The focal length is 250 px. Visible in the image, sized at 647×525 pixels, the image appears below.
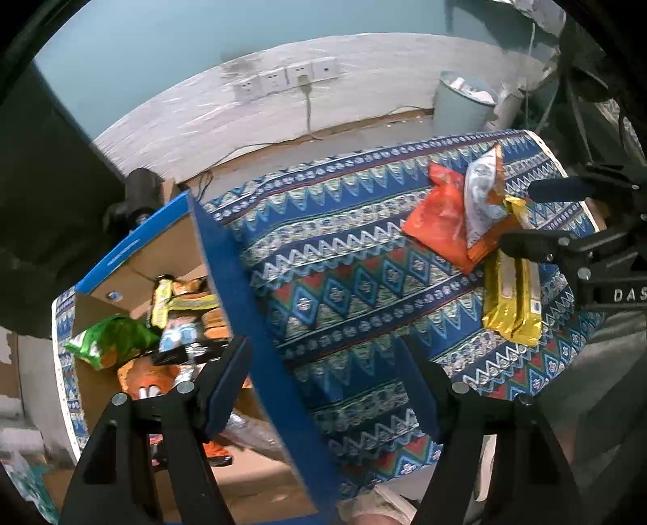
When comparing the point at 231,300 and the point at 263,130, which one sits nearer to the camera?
the point at 231,300

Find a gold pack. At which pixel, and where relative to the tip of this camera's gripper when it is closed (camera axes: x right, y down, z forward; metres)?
[514,299], offset (0.223, -0.003, 0.093)

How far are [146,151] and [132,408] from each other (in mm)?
902

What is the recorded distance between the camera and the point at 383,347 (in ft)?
0.788

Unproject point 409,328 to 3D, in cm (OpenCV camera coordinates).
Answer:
(9.4, 6.0, 25.0)

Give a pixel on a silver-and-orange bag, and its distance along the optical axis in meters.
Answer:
(483,194), 0.236 meters

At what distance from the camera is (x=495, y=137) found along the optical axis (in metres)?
0.327

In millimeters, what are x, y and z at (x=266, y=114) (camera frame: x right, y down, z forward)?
(-187, -533, 700)

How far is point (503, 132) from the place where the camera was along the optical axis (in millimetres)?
337

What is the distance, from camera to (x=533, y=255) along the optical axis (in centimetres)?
9.4

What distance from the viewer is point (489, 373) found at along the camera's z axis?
0.214m

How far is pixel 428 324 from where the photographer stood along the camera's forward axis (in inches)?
9.91

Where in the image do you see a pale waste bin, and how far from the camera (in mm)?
[461, 105], 594 mm

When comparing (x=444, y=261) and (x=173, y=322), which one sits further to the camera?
(x=444, y=261)

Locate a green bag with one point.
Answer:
(109,343)

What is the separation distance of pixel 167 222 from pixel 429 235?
0.288 m

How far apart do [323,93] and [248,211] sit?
653mm

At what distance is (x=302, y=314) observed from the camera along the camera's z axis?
248 mm

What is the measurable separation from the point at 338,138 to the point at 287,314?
81.9 centimetres

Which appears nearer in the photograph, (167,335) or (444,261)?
(167,335)

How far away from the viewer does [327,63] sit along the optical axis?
0.578 m

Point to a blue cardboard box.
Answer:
(227,259)

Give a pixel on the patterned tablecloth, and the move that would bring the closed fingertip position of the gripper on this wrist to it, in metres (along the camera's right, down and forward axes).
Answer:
[344,283], offset (0.024, -0.023, 0.135)
